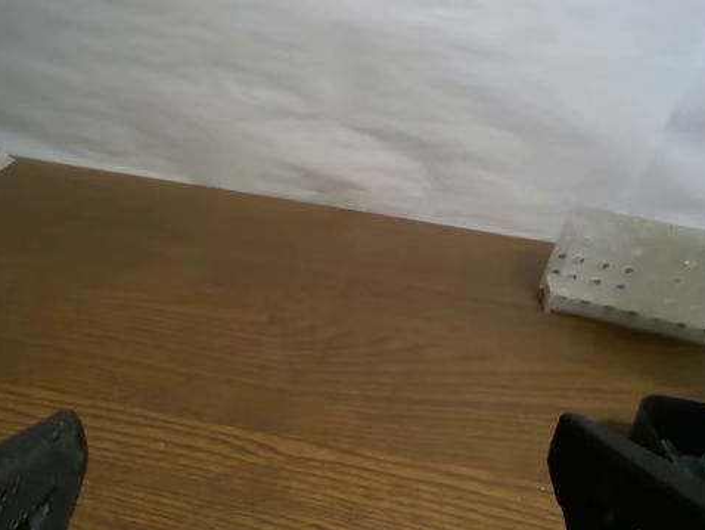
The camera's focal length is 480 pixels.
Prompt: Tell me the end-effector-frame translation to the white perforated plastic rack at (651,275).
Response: right by 29.4 cm, down by 12.2 cm and forward by 31.7 cm

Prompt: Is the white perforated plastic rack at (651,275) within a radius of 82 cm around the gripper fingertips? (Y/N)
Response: Y

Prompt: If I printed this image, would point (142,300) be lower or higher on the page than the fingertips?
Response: higher

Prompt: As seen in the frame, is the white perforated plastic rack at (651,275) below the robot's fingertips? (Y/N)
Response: N

